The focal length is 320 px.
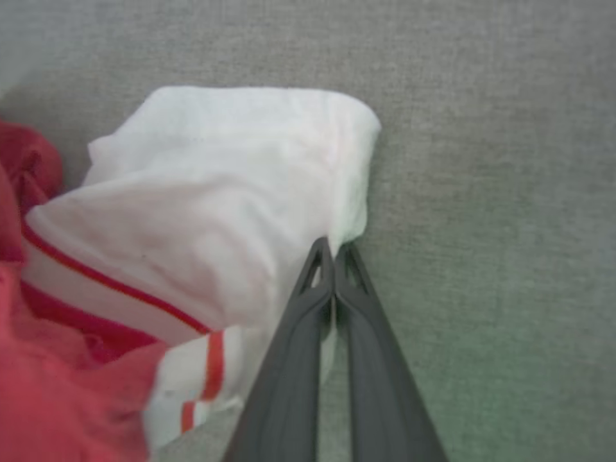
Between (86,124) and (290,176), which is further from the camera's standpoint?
(86,124)

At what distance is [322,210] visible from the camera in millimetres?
104

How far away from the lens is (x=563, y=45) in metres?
0.09

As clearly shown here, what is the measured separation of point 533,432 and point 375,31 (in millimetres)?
139

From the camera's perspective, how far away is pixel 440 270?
9.6 centimetres

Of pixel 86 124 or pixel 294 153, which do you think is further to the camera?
pixel 86 124

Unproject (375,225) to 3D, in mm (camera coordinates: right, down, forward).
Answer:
(22, -2, 101)

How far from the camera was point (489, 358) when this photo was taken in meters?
0.09

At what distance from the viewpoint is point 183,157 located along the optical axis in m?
0.12

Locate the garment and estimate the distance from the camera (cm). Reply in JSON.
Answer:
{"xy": [208, 212], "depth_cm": 11.2}

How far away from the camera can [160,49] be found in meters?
0.13

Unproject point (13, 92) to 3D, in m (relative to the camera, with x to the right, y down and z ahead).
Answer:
(-0.139, -0.066, 0.148)

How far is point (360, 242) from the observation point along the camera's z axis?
0.10 metres

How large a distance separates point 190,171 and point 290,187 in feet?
0.12

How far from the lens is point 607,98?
0.281 ft

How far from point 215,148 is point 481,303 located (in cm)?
10.3

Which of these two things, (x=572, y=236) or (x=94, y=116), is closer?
(x=572, y=236)

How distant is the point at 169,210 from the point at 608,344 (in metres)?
0.15
